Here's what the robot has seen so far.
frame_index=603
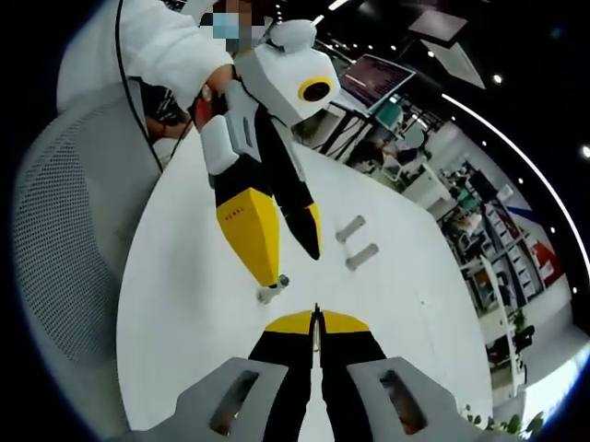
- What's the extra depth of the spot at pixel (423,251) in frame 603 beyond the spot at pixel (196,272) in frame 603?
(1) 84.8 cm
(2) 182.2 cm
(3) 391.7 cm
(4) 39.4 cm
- 4
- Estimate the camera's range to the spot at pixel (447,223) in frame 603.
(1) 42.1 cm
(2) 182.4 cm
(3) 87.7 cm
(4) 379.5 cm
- 4
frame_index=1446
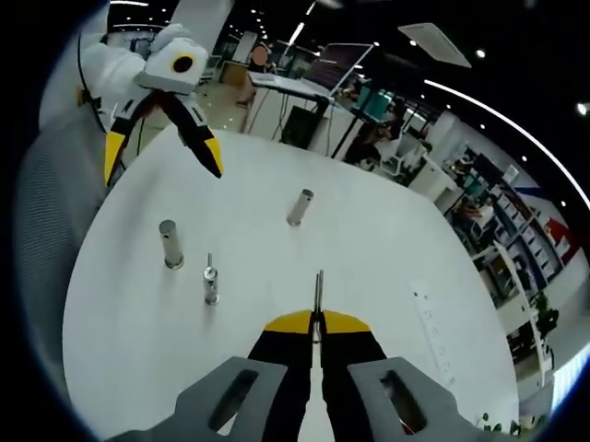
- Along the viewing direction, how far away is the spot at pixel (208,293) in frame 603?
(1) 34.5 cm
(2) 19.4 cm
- 2
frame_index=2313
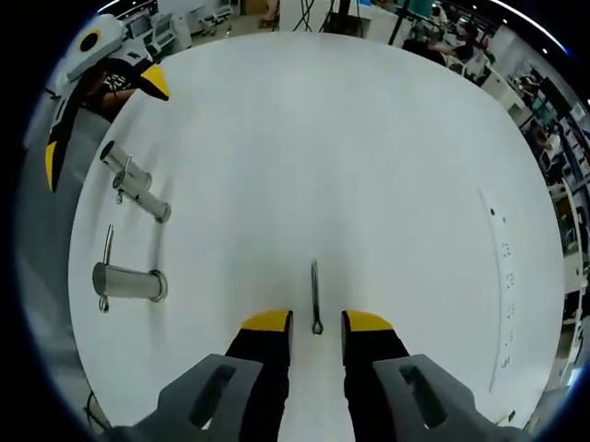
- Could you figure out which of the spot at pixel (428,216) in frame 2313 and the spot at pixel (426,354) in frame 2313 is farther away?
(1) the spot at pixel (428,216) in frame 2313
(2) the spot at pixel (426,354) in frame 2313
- 1
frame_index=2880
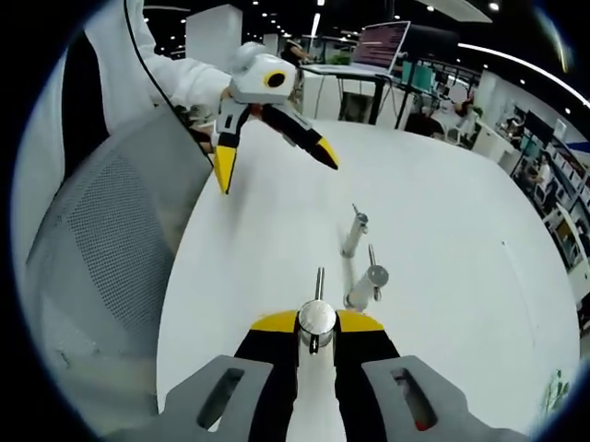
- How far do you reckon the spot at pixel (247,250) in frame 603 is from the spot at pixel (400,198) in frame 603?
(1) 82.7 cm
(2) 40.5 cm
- 1
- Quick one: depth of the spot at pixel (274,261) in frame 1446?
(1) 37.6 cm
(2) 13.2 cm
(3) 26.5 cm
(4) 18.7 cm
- 3
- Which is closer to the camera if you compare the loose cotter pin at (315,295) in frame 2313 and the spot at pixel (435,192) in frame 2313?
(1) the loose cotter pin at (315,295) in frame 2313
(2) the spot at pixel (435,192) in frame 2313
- 1
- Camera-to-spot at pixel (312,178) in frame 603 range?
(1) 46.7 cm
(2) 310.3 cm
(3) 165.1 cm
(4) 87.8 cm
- 1
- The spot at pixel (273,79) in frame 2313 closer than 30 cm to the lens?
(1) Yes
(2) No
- 1
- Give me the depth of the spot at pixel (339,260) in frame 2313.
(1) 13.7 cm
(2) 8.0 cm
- 1
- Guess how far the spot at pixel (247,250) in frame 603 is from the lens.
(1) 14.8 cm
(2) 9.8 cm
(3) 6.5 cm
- 2
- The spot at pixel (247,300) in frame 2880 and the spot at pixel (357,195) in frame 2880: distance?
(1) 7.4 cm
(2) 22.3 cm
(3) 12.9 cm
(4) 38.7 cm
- 2
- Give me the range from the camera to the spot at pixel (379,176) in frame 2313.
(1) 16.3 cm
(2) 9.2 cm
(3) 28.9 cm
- 1
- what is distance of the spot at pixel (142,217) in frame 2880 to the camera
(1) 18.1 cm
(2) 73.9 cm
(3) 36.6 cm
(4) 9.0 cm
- 1
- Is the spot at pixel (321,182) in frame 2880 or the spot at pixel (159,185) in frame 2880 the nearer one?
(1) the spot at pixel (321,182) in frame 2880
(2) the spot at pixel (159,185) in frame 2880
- 2
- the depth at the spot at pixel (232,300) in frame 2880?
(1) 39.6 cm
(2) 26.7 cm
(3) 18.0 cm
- 3
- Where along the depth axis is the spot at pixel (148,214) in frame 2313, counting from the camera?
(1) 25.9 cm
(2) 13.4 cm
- 2
